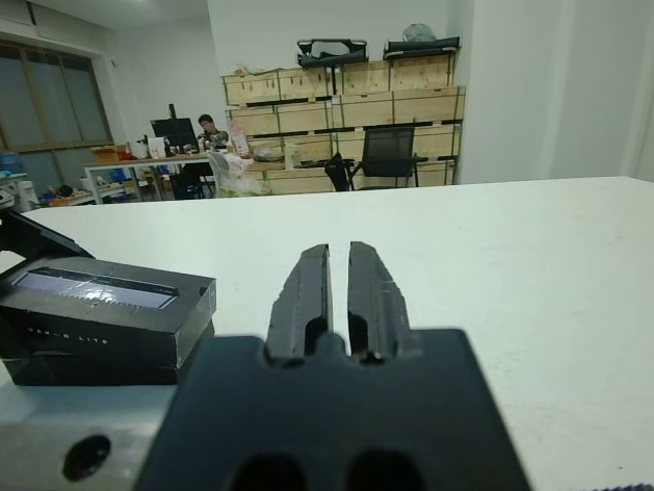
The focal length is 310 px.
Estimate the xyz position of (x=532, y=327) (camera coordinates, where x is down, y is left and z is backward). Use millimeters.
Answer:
(53, -133, -191)

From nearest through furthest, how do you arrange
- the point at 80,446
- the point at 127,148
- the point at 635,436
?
the point at 635,436 → the point at 80,446 → the point at 127,148

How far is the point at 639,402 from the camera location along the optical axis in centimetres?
13.0

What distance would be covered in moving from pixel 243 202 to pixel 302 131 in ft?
7.718

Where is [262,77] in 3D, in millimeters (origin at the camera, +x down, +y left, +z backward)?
(-1442, 552, -2769)

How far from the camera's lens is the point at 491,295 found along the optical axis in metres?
0.231

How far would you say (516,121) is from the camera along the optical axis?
225.9cm

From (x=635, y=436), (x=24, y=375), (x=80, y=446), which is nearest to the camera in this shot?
(x=635, y=436)

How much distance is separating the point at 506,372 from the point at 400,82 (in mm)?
2809

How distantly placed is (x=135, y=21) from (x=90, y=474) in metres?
5.522

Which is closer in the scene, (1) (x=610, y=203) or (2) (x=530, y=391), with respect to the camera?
(2) (x=530, y=391)

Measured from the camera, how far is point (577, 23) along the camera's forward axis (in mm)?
2003

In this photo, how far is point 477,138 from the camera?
7.690 ft

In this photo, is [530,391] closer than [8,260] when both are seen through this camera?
Yes

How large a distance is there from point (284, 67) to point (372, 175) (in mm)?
1305

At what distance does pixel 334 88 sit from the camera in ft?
8.768

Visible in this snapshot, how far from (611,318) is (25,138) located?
5465 millimetres

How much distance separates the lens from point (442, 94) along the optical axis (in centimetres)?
240.0

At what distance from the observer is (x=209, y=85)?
162.66 inches

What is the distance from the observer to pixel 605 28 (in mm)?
1977

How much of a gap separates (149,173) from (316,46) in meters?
2.638

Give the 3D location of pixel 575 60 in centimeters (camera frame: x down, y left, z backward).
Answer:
(-126.5, -169.9, -207.2)
